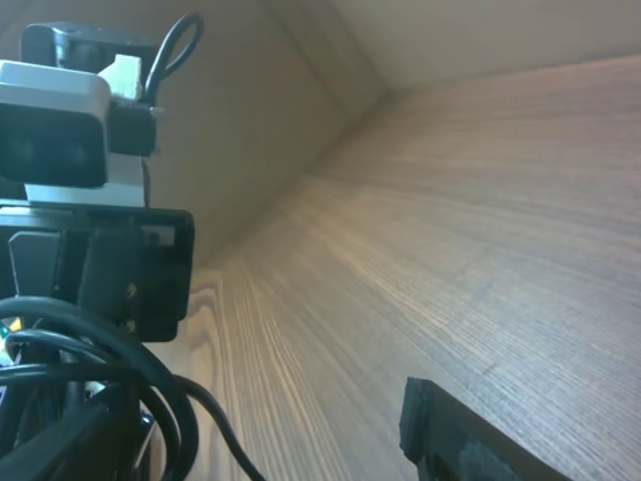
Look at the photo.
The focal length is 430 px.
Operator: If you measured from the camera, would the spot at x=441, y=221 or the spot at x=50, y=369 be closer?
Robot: the spot at x=50, y=369
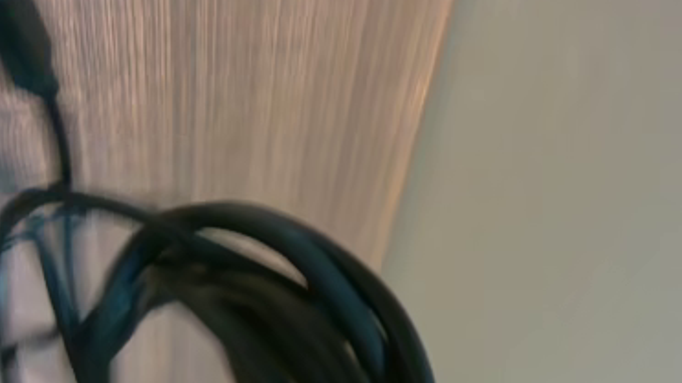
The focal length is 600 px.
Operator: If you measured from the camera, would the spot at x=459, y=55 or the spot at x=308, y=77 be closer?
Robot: the spot at x=308, y=77
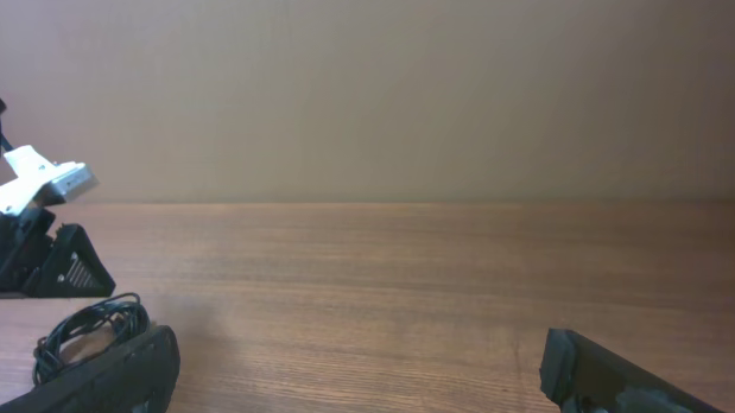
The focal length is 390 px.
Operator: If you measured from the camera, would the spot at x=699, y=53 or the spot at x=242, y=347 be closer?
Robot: the spot at x=242, y=347
